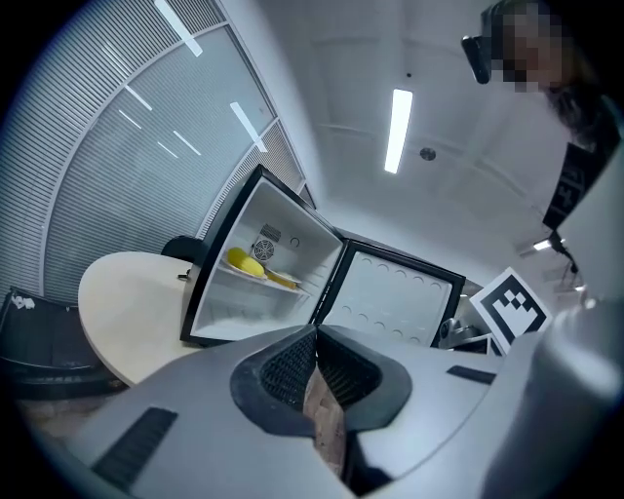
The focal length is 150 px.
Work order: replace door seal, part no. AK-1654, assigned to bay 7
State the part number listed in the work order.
AK-1654
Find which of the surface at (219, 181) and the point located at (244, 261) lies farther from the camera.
the surface at (219, 181)
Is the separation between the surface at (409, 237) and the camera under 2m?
no
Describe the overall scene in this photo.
A gripper with dark, textured jaws points toward an open, fridge-like box with a pale interior and black edges, which has yellow items on its shelf. Beside it is a light rounded tabletop, with a glass partition with slatted blinds on the left. A person with a blurred face is at the upper right, under a white ceiling with a bright strip light.
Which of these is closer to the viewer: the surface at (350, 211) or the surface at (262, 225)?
the surface at (262, 225)
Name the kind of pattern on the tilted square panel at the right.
A black-and-white blocky marker pattern
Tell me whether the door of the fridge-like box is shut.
No, the door is wide open.
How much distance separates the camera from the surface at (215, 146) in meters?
0.92m
